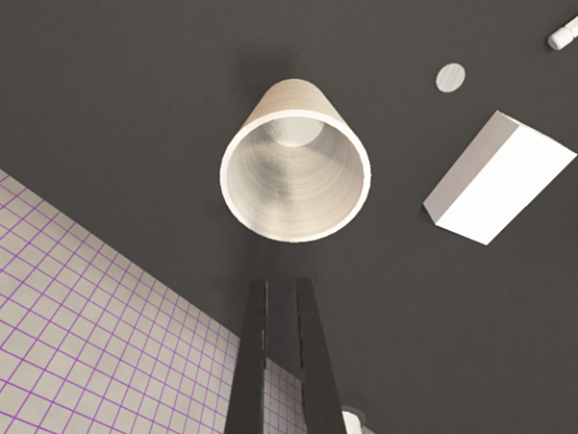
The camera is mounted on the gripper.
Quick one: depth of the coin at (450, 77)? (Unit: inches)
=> 9.5 in
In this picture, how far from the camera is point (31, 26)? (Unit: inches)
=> 8.9 in
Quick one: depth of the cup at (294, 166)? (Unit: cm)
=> 24.8 cm
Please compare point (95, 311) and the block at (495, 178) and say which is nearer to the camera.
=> the block at (495, 178)
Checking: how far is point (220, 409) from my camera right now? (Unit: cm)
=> 41.2 cm
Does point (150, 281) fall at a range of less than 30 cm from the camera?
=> no
